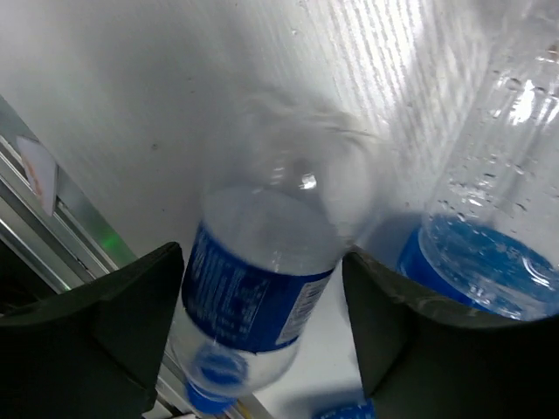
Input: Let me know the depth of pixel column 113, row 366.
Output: about 0.087 meters
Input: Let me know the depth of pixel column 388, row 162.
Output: about 0.153 meters
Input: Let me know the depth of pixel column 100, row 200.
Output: about 0.167 meters
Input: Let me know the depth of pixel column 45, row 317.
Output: about 0.069 meters
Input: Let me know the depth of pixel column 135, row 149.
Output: about 0.153 meters
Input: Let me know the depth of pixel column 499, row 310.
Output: about 0.117 meters
